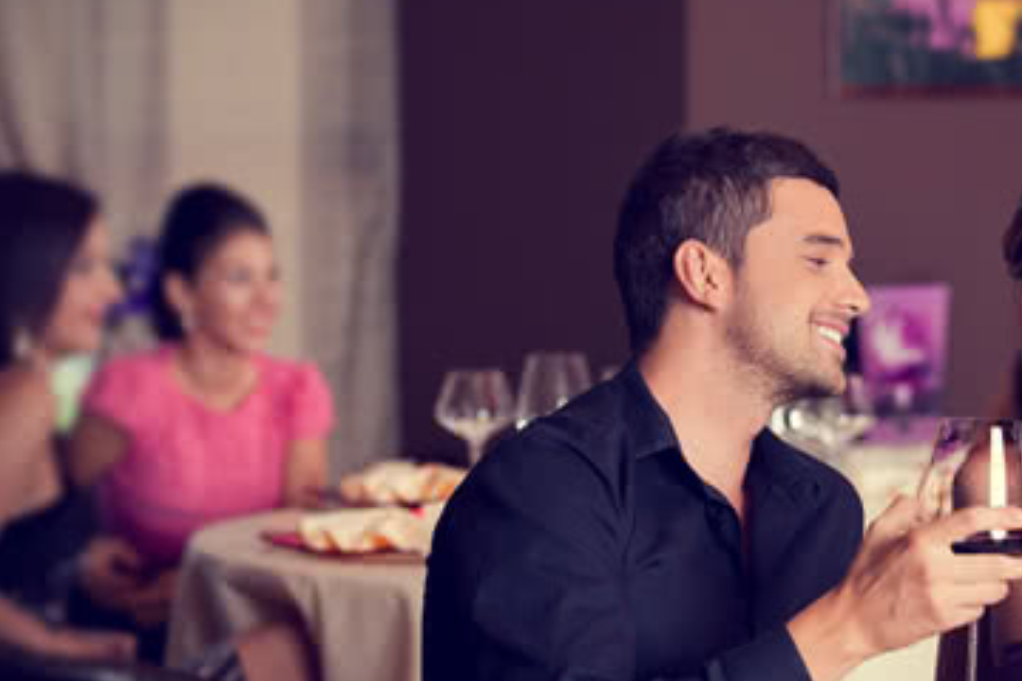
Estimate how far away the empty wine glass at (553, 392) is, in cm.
359.0
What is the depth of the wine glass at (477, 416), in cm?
362.5
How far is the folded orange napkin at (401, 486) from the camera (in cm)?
369.7
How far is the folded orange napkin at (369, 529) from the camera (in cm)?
333.6
